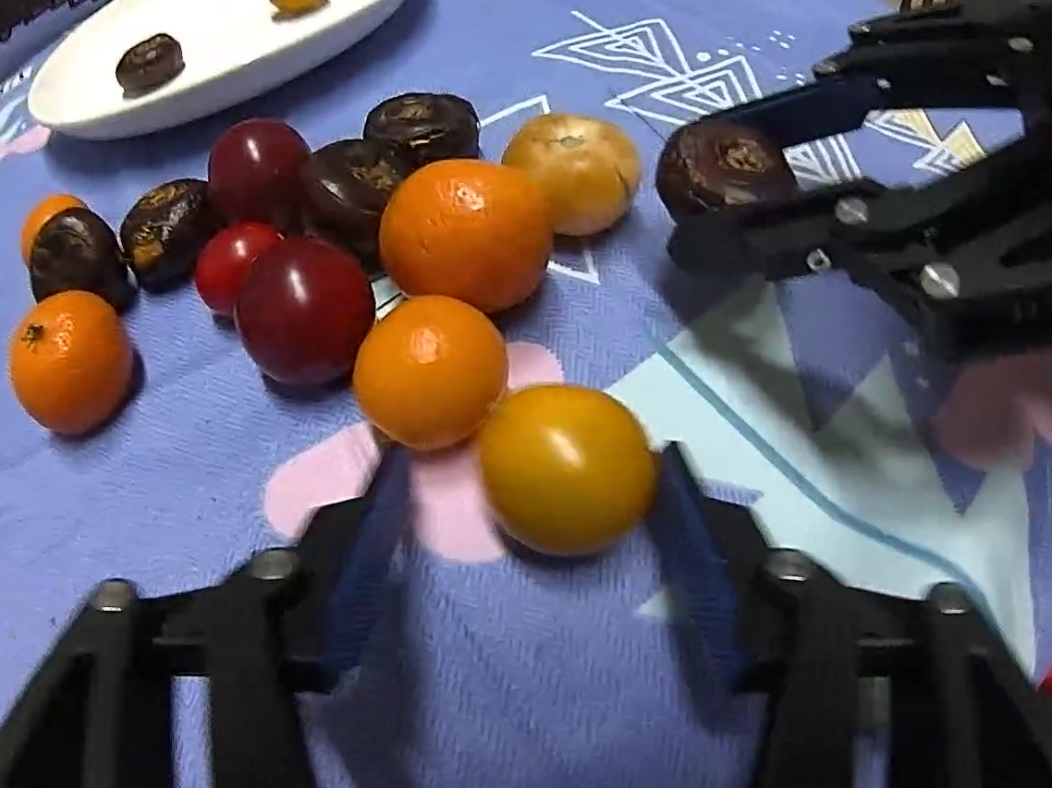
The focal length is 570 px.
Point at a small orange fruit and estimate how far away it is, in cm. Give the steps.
Pixel: (433, 364)
Endpoints: (383, 433), (477, 309)
Size in the image = sqrt((477 - 383)**2 + (433 - 309)**2) = 156 px
Actual size ~ 3.5 cm
Distance = focal length * actual size / size in the image = 570 * 3.5 / 156 = 12.8 cm
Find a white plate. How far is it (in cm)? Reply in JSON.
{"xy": [206, 2], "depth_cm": 31.2}
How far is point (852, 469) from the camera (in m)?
0.128
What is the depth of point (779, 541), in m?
0.119
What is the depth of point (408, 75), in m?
0.244
